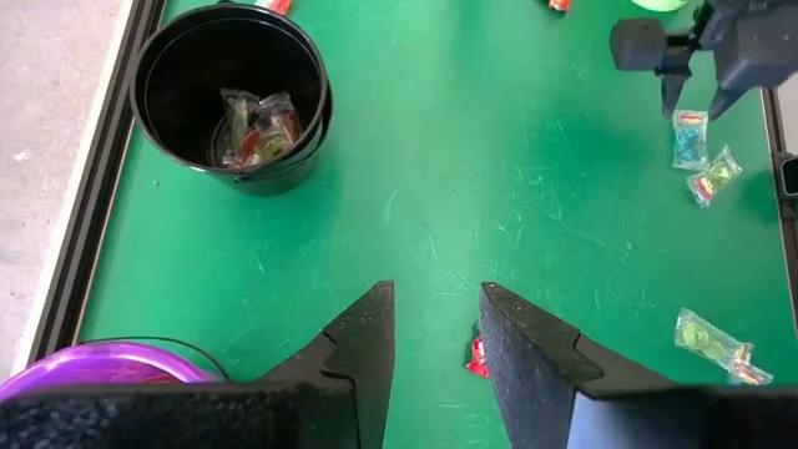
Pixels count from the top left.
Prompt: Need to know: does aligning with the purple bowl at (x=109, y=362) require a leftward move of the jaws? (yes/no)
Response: Yes.

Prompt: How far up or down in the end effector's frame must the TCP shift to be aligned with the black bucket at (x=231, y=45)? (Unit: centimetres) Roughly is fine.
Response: 9 cm up.

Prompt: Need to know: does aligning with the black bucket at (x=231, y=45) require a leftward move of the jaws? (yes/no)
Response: Yes.

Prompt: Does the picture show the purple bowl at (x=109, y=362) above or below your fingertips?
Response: Below.

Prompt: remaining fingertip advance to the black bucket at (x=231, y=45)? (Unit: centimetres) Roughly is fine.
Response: Approx. 29 cm.

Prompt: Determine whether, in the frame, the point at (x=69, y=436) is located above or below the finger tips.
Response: Below.

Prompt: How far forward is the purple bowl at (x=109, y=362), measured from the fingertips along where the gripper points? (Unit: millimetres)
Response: Approx. 105 mm.

